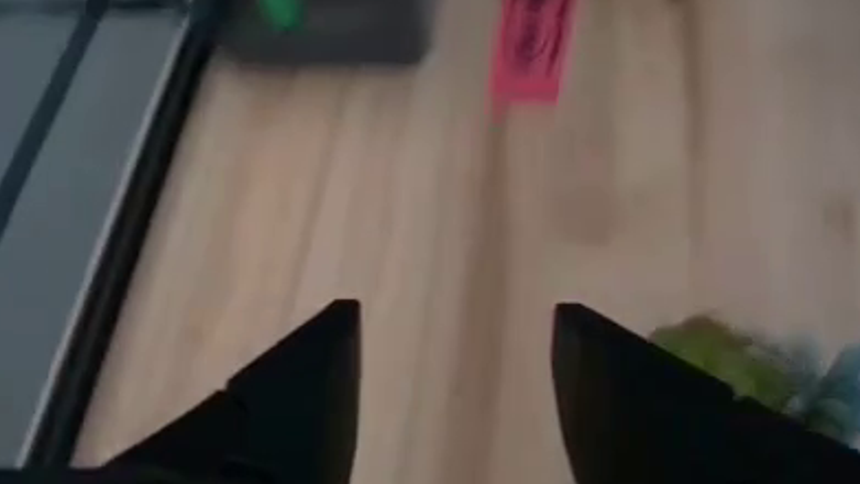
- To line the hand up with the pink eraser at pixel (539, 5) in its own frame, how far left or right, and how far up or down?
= right: 0.027 metres, up: 0.043 metres
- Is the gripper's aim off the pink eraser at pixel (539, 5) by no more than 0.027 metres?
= no
